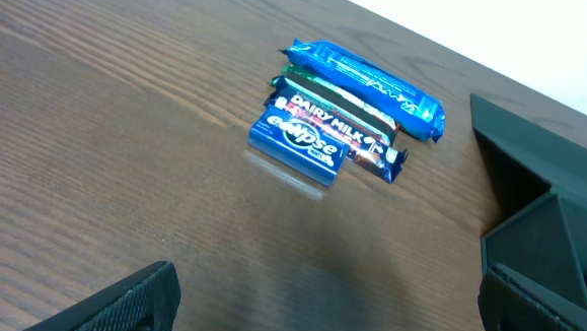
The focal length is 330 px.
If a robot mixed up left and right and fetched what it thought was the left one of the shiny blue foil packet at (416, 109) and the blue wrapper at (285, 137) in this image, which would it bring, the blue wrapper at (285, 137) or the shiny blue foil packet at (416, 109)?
The shiny blue foil packet.

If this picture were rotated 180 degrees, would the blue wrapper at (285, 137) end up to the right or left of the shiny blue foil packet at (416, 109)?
Right.

